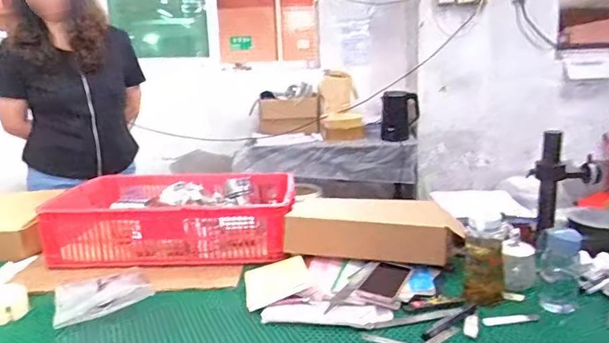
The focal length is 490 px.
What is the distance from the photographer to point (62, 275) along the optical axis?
1.165 m

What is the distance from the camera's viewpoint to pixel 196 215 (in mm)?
1176

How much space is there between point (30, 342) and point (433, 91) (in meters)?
2.323

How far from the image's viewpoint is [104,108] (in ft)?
5.455

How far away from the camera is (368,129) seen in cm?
279.3

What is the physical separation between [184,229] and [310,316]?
428 mm

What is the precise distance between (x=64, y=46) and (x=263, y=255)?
3.124 ft

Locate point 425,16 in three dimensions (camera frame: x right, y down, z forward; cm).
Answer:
(63.0, -80.7, 256.6)

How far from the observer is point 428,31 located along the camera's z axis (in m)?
2.576

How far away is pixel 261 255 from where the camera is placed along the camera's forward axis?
46.70 inches

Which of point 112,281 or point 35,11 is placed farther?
point 35,11

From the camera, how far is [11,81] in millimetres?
1564

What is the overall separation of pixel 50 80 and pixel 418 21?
1857 mm

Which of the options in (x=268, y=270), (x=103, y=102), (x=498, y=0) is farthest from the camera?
(x=498, y=0)

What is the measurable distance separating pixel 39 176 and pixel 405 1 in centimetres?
198.9

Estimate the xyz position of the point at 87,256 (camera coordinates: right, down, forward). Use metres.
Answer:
(-0.519, 0.204, 1.170)

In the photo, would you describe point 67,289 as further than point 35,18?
No

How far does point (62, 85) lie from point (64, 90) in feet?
0.052

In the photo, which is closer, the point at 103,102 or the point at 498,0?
the point at 103,102

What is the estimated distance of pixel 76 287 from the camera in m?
0.964

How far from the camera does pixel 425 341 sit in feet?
2.726

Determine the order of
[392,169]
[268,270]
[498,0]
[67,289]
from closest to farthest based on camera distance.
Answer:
[67,289], [268,270], [498,0], [392,169]

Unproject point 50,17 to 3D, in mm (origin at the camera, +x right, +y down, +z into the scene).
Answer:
(-782, -474, 1522)
